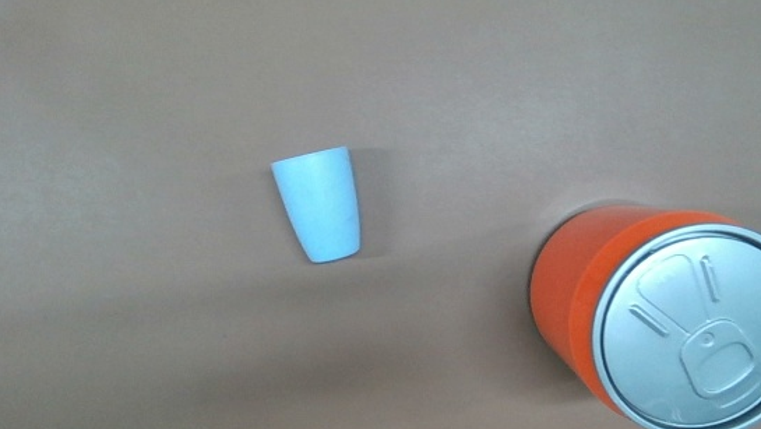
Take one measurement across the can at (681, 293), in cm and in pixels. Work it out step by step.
Actual size: about 16.2 cm
Opposite edges: (620, 412), (722, 216)
Apparent size = sqrt((722 - 620)^2 + (412 - 216)^2) = 221 px
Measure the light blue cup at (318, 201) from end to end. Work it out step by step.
Actual size: about 10.7 cm
Opposite edges: (308, 153), (332, 260)
Apparent size = sqrt((332 - 308)^2 + (260 - 153)^2) = 110 px
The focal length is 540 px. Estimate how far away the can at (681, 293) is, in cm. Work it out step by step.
Distance from the camera = focal length * actual size / apparent size = 540 * 16.2 / 221 = 39.6 cm
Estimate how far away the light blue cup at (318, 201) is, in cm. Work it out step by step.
Distance from the camera = focal length * actual size / apparent size = 540 * 10.7 / 110 = 52.5 cm
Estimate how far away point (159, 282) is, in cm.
61.0
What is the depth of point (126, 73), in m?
0.57
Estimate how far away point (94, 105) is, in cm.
57.6
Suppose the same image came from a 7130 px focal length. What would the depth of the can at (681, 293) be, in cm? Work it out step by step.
Distance from the camera = focal length * actual size / apparent size = 7130 * 16.2 / 221 = 522.7 cm
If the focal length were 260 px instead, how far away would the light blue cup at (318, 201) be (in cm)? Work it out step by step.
Distance from the camera = focal length * actual size / apparent size = 260 * 10.7 / 110 = 25.3 cm
